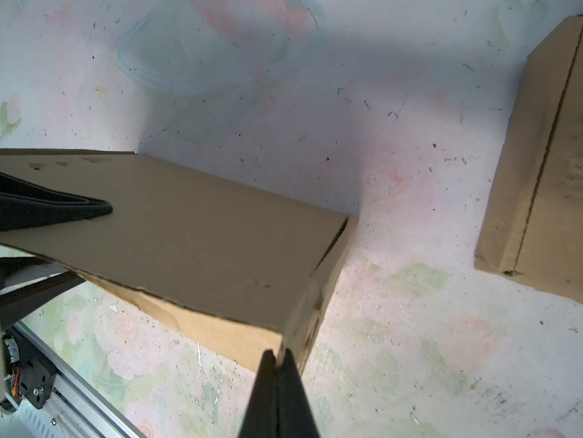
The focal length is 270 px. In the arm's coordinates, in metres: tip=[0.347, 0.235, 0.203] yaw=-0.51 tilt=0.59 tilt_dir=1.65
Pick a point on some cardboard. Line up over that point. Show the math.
Cardboard: pixel (565, 238)
Where the gripper would land: (337, 263)
Gap right in the picture: about 0.152 m
Gap up in the picture: about 0.032 m
Picture right, in the arm's axes = (cos(yaw), sin(yaw)) = (cos(-0.51), sin(-0.51)) = (0.873, -0.488)
Picture up, in the arm's axes = (-sin(yaw), cos(yaw)) = (0.488, 0.873)
Move = gap right * picture right + gap up * picture up = 0.152 * (0.873, -0.488) + 0.032 * (0.488, 0.873) = (0.148, -0.046) m
Target = tip + move = (0.347, 0.235) + (0.148, -0.046) = (0.495, 0.189) m
Distance to move = sqrt(0.148^2 + (-0.046)^2) = 0.155 m
Already lined up (within 0.02 m)? 0.155 >= 0.02, so no
